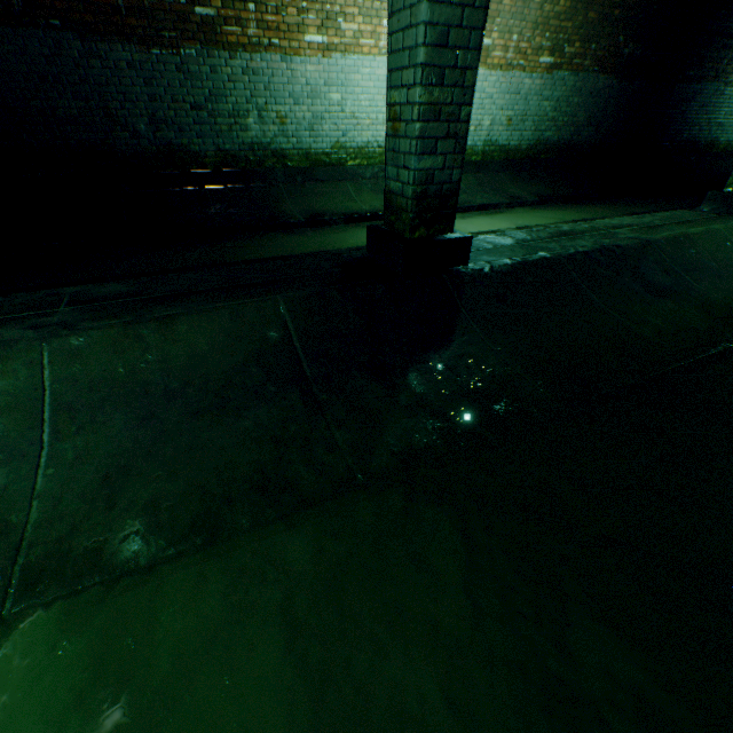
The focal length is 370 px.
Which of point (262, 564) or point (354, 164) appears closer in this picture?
point (262, 564)

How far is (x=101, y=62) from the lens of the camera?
5016 mm

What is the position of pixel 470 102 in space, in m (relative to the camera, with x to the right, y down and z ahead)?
(0.68, -1.74, 2.42)

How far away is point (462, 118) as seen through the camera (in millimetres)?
2453

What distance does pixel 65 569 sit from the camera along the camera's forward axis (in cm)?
129

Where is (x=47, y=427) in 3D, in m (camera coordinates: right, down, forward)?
(-1.50, 0.29, 1.72)

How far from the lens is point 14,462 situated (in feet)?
5.27

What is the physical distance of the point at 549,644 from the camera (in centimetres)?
123

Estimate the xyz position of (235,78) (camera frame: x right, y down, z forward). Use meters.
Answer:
(-2.04, -4.48, 5.70)

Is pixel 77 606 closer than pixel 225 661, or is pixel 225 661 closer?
pixel 225 661

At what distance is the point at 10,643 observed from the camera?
122 cm

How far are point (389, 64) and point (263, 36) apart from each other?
4654 mm

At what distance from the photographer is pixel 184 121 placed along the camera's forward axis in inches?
225

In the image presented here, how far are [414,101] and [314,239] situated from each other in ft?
10.4

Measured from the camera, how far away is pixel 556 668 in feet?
3.87

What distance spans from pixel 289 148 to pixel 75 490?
21.7 feet

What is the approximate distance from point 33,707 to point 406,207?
2986mm

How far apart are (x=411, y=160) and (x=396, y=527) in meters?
2.28

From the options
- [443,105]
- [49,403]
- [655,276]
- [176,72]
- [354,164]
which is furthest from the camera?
[354,164]

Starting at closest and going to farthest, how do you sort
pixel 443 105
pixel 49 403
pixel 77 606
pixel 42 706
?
pixel 42 706 < pixel 77 606 < pixel 49 403 < pixel 443 105

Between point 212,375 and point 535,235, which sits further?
point 535,235

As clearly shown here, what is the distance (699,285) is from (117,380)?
15.5 feet

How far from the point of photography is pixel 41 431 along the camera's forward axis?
1706mm
